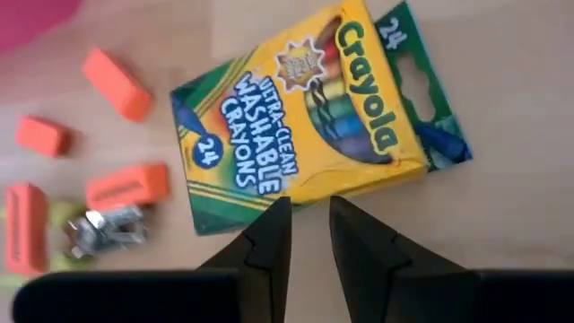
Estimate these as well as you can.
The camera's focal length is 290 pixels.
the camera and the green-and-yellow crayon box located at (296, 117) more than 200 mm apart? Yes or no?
No
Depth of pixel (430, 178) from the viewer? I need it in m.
About 0.12 m
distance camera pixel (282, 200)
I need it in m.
About 0.10 m
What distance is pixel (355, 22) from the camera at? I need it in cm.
About 11 cm
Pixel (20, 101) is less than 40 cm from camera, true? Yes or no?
Yes
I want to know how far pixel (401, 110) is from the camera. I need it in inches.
About 4 in
